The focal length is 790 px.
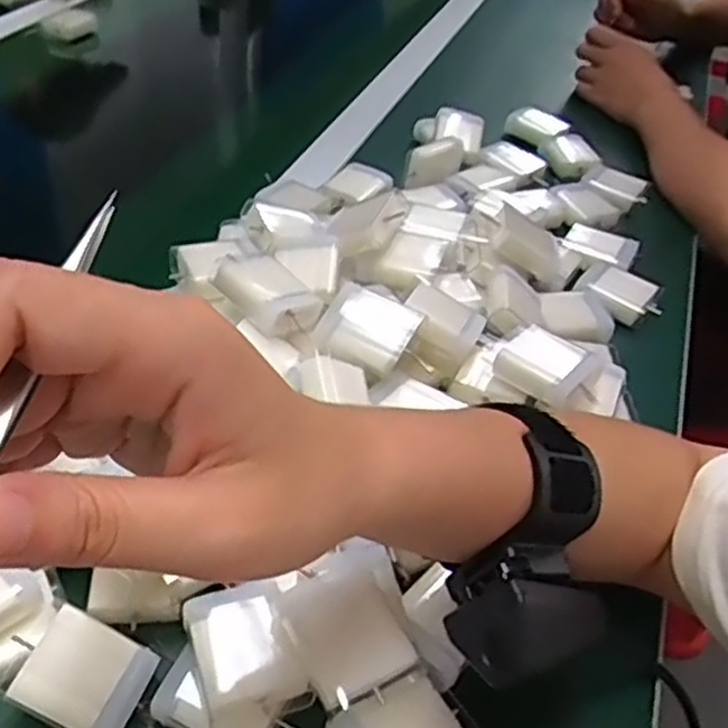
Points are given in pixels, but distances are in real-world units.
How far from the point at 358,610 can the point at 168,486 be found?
0.536 feet

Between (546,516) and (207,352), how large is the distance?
16.0 cm

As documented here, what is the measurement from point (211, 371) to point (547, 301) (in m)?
0.393

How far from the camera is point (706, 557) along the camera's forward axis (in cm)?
31.5

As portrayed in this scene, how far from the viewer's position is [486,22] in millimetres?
1257

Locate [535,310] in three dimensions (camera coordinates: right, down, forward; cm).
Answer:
(10.8, -3.3, 50.9)

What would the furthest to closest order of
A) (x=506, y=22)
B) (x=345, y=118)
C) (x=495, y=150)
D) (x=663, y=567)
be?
(x=345, y=118), (x=506, y=22), (x=495, y=150), (x=663, y=567)

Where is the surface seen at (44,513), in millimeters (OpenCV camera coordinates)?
(-63, 29, 150)

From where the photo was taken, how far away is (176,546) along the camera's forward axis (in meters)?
0.165

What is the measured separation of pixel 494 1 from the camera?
1.221 meters

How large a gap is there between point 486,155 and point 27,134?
1274 mm

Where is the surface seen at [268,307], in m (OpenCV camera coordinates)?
(-0.051, -0.030, 0.417)

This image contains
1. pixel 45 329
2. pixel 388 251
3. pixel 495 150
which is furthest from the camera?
pixel 495 150

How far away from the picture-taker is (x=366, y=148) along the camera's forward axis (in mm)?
1467

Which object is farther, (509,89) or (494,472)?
(509,89)

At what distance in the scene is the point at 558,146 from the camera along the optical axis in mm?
739

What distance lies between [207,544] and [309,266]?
0.318 metres

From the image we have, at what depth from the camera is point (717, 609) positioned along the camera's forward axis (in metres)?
0.312

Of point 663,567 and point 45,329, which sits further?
point 663,567

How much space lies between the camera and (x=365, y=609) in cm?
31.2

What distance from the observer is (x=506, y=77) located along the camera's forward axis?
4.328 ft

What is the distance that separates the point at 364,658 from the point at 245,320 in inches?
7.43

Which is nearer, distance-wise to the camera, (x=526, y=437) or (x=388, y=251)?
(x=526, y=437)
